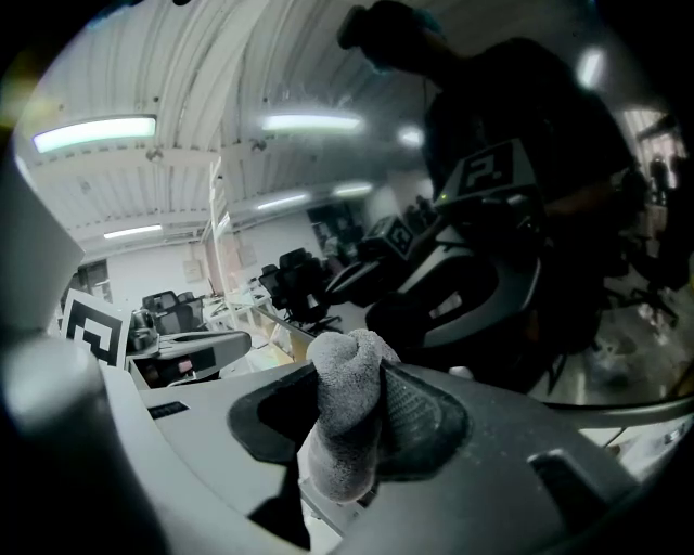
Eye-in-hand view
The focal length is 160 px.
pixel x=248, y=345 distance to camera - 17 cm
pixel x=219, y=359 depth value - 13 cm
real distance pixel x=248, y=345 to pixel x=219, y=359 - 4 cm
